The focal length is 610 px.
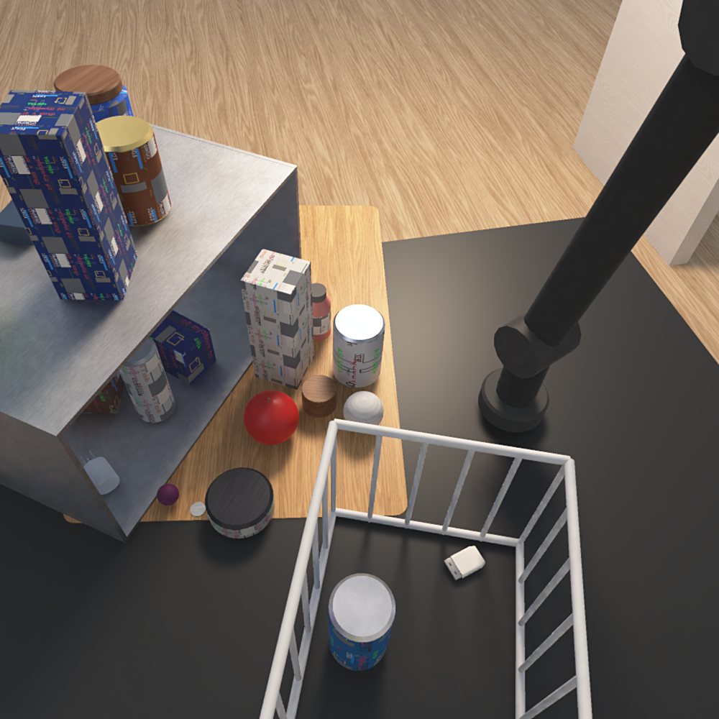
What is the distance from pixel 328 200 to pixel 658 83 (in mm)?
1372

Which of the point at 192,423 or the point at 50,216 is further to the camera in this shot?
the point at 192,423

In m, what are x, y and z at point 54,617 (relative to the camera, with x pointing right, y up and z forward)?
(-0.348, -0.295, 0.695)

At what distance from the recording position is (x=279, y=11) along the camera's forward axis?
12.723 feet

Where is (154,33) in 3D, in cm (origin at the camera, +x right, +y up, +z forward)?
(-121.3, 193.3, 360.8)

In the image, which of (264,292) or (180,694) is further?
(264,292)

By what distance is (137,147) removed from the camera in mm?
680

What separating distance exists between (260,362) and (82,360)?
303 mm

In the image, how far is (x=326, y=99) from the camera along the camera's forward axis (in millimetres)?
3189

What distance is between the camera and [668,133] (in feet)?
1.640

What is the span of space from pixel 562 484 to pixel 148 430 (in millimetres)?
576

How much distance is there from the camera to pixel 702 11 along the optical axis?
0.428m

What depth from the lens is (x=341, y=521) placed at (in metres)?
0.782

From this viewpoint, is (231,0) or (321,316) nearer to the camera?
(321,316)

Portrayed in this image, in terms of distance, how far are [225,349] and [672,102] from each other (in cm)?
67.8

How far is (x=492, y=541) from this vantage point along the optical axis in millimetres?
762

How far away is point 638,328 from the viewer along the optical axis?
1019mm
